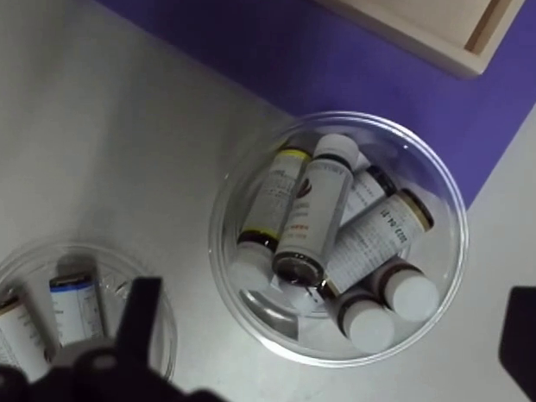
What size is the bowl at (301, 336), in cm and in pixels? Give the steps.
Physical span ≈ 13.3 cm
Edge pixels: (211, 218), (464, 260)
Span in pixels = √((464 − 211)² + (260 − 218)²) = 256 px
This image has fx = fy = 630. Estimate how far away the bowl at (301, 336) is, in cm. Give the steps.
Depth = focal length × physical span ÷ span in pixels = 630 × 13.3 ÷ 256 = 32.7 cm
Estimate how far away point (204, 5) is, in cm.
35.4
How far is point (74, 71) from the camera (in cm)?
36.1
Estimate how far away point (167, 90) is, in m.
0.36
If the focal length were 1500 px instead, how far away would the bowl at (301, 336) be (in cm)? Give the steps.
Depth = focal length × physical span ÷ span in pixels = 1500 × 13.3 ÷ 256 = 77.9 cm
